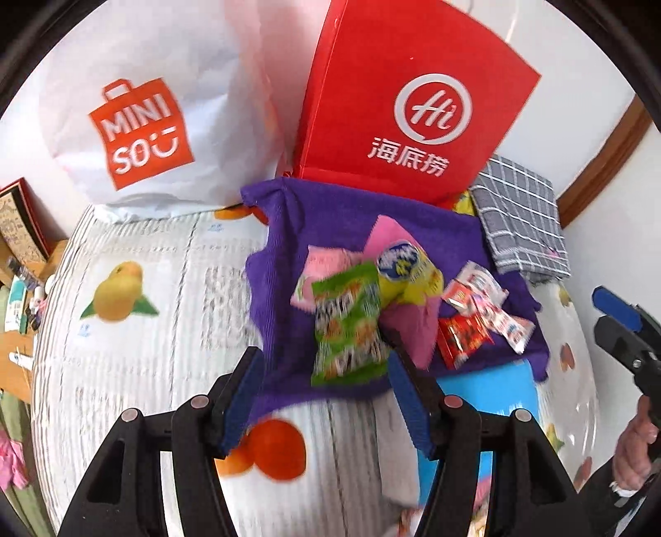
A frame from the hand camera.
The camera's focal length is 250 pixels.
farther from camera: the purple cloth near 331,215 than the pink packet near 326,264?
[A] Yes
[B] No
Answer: [A]
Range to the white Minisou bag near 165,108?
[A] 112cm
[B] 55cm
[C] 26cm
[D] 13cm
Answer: [D]
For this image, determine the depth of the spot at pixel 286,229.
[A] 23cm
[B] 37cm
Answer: [A]
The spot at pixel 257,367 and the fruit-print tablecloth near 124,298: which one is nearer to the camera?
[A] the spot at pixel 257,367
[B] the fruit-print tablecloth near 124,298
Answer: [A]
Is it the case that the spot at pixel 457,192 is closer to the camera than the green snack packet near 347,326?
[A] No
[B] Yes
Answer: [A]
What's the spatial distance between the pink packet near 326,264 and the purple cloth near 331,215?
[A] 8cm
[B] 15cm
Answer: [A]
